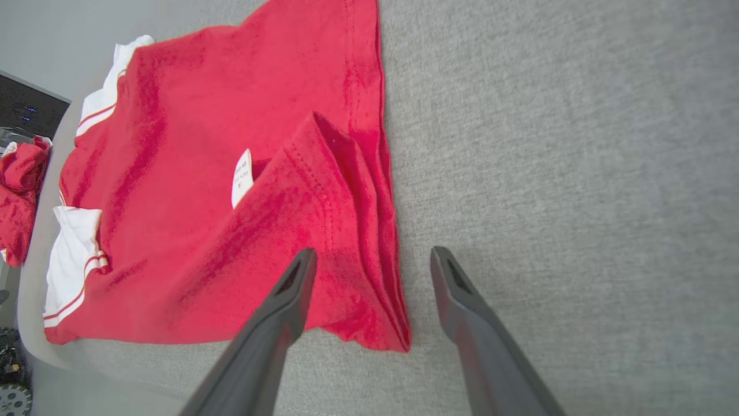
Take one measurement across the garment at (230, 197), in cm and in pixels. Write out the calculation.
Real span ≈ 19.3 cm
Endpoints: (227, 338), (234, 27)
Apparent span = √((234 - 227)² + (338 - 27)²) = 311 px
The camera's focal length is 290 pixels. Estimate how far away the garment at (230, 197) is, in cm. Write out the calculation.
Distance = focal length × real span / apparent span = 290 × 19.3 / 311 = 18.0 cm
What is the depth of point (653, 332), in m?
0.079
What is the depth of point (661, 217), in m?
0.082
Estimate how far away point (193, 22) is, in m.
0.234
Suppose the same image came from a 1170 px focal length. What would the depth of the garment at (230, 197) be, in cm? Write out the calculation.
Distance = focal length × real span / apparent span = 1170 × 19.3 / 311 = 72.6 cm
